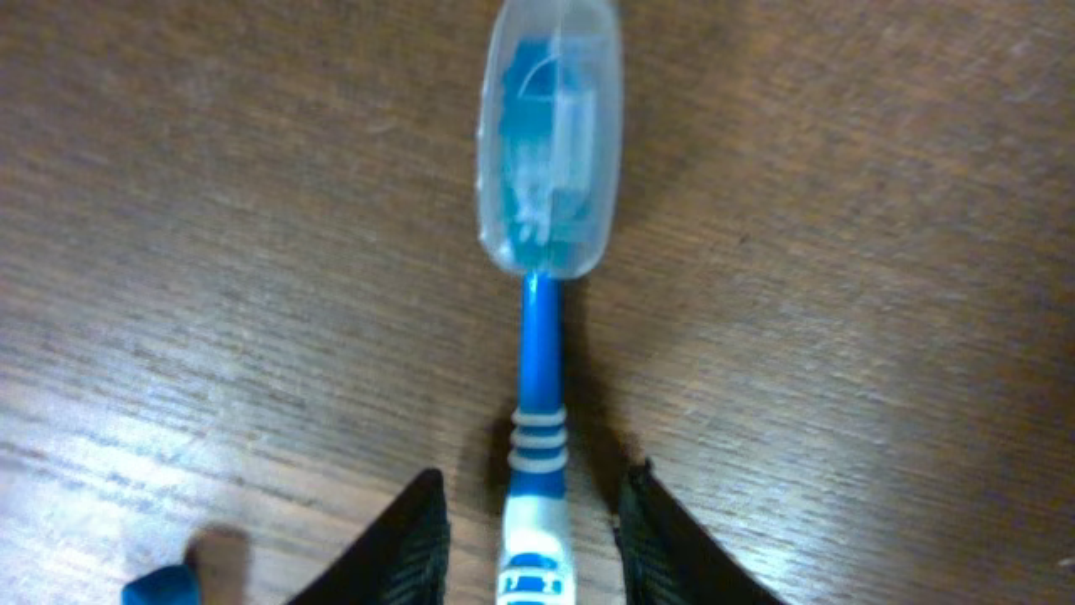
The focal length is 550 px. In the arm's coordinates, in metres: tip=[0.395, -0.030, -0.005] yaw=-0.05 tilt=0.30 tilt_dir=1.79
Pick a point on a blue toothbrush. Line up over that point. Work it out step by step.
Blue toothbrush: pixel (550, 126)
Where the gripper would land: (532, 496)
Error right in the image: about 0.003 m
Error up in the image: about 0.059 m
Image right, in the arm's axes = (cos(yaw), sin(yaw)) = (cos(-0.05), sin(-0.05)) = (0.999, -0.050)
Image up, in the arm's axes = (-sin(yaw), cos(yaw)) = (0.050, 0.999)
Move = error right * image right + error up * image up = 0.003 * (0.999, -0.050) + 0.059 * (0.050, 0.999) = (0.006, 0.059) m
Goal = tip + move = (0.395, -0.030) + (0.006, 0.059) = (0.401, 0.029) m
Distance to move = sqrt(0.006^2 + 0.059^2) = 0.059 m
Already lined up (within 0.02 m)? 0.059 >= 0.02, so no
